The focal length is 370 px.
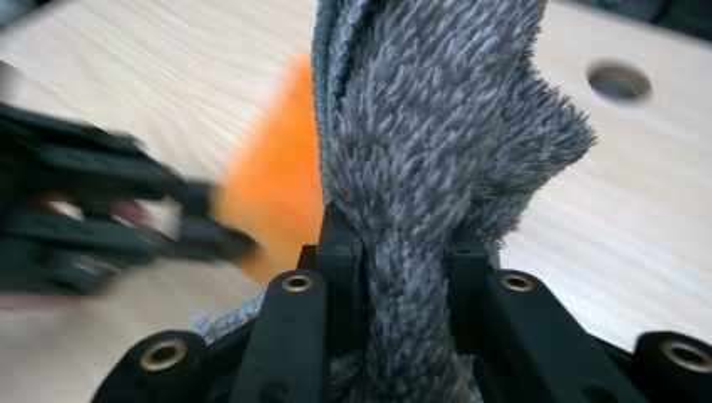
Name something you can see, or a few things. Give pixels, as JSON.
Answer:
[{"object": "orange plush", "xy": [279, 192]}]

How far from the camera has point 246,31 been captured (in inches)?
14.63

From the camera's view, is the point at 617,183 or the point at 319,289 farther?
the point at 617,183

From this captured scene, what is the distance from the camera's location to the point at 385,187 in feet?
0.26

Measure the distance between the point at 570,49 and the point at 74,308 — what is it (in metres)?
0.44

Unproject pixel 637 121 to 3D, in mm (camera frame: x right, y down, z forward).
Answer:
(222, -63, 285)

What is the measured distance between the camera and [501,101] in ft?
0.26

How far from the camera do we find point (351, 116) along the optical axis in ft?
0.27

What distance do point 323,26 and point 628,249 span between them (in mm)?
246

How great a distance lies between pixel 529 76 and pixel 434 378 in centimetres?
7.5

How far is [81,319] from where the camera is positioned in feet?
0.76

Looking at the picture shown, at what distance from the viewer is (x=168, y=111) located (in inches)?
12.61

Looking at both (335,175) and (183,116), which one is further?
(183,116)

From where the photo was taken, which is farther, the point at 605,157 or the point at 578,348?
the point at 605,157

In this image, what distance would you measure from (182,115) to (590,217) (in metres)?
0.33

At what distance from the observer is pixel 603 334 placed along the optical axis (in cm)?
21.0

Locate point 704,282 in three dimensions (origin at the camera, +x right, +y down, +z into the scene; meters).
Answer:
(0.212, 0.050, 0.221)

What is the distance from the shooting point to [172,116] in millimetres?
317
